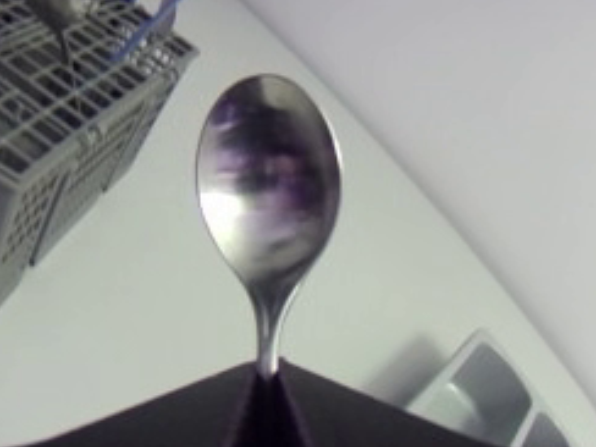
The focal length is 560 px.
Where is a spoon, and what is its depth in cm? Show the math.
Pixel: (265, 142)
Endpoints: (217, 242), (339, 199)
Span in the image = sqrt((339 - 217)^2 + (242 - 199)^2) = 129 px
Physical span: about 2.4 cm
Depth = focal length * physical span / span in the image = 560 * 2.4 / 129 = 10.4 cm
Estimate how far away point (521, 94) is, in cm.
65.7
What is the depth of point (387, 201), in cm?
66.8
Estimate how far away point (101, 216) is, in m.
0.392
